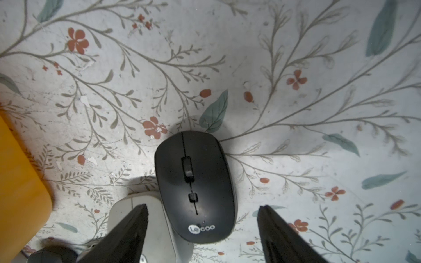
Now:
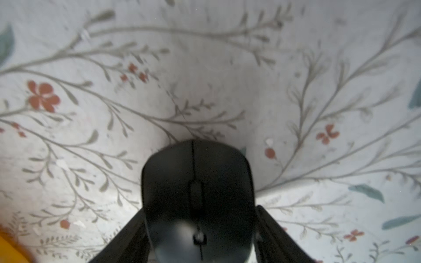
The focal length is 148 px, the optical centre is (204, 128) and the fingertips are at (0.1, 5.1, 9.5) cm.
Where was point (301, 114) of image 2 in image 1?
[272, 60]
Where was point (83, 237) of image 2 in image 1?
[94, 175]
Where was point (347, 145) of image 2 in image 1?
[315, 91]
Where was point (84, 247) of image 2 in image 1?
[94, 186]
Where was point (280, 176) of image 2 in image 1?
[259, 121]
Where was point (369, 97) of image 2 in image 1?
[328, 44]
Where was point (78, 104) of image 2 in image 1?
[101, 47]
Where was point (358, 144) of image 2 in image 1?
[325, 90]
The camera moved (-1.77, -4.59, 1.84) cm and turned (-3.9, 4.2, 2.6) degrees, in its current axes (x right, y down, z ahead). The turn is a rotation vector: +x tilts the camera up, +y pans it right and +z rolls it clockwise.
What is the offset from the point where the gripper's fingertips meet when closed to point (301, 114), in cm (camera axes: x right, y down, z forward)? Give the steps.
Same point in image 1: (272, 60)
Lens distortion: small
Corrected for the turn = (272, 60) rotated by (3.9, -4.2, -2.6) degrees = (258, 47)
Parallax in y = 47 − 114 = -67 px
Pixels from centre = 47 − 128 = -81 px
Depth = (focal length × move down − pixels from centre × move ahead) ÷ parallax = (148 × (-4.59) − (-81) × 1.84) ÷ (-67) = (-679.32 − (-149.04)) ÷ (-67) = -530.28 ÷ (-67) = 7.9 cm
Right of the camera = (x − centre x) × depth ÷ focal length = (301 − 204) × 7.9 ÷ 148 = 5.2 cm
Down from the camera = (y − centre y) × depth ÷ focal length = (114 − 128) × 7.9 ÷ 148 = -0.7 cm
Offset = (right, down, depth) − fingertips = (5.2, -0.7, 7.9) − (0.1, 5.1, 9.5) = (5.1, -5.8, -1.6) cm
If I closed now, would that point be between the fingertips? no
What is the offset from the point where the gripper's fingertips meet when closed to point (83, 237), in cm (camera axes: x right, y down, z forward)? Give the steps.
Same point in image 1: (94, 175)
Lens distortion: small
Corrected for the turn = (94, 175) rotated by (3.9, -4.2, -2.6) degrees = (81, 172)
Parallax in y = 172 − 237 = -65 px
Pixels from centre = 172 − 128 = 44 px
Depth = (focal length × move down − pixels from centre × move ahead) ÷ parallax = (148 × (-4.59) − 44 × 1.84) ÷ (-65) = (-679.32 − 80.96) ÷ (-65) = -760.28 ÷ (-65) = 11.7 cm
Right of the camera ≈ -9.6 cm
Down from the camera ≈ 8.1 cm
Offset = (right, down, depth) − fingertips = (-9.6, 8.1, 11.7) − (0.1, 5.1, 9.5) = (-9.7, 3.0, 2.2) cm
If I closed now, would that point be between the fingertips? no
